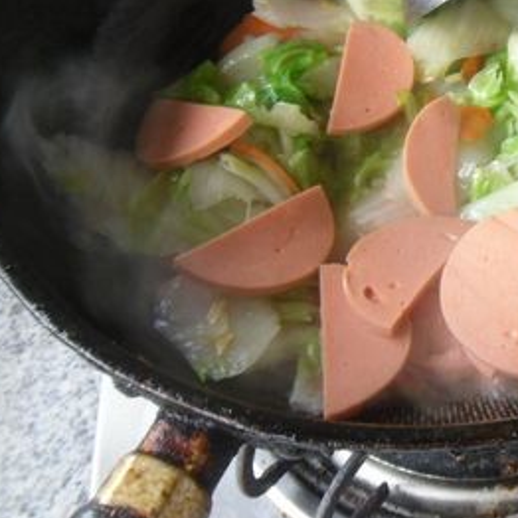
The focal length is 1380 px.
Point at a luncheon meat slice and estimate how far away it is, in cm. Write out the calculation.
Location: (493, 293)
Edge pixels: (493, 218), (497, 370)
Span in pixels = √((497 - 493)² + (370 - 218)²) = 152 px
Real span ≈ 5.1 cm
Depth = focal length × real span / span in pixels = 1380 × 5.1 / 152 = 46.3 cm
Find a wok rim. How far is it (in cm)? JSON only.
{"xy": [388, 431], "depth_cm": 39.3}
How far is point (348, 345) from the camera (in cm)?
45.9
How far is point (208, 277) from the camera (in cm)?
48.2
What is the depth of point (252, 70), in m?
0.561
